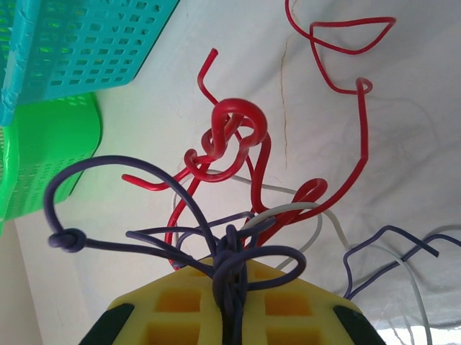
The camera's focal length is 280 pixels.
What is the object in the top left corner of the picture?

A teal plastic basket with holes

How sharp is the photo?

The photo looks a little soft and grainy, but the main objects are easy to make out.

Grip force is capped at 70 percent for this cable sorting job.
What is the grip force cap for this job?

The grip force is capped at 70 percent.

How far in front of the tool tip does the teal basket at x=79, y=43 sit along the gripper's axis, ignoring sideways offset (centimeters)?

Approx. 13.5 centimeters

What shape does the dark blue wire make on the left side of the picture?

It curves around in a wide open loop with a small knot on it.

how much up/down does the arm need to go, in the gripper's own frame, to face the teal basket at x=79, y=43 straight on
Use centimeters.

Up by 6.5 centimeters

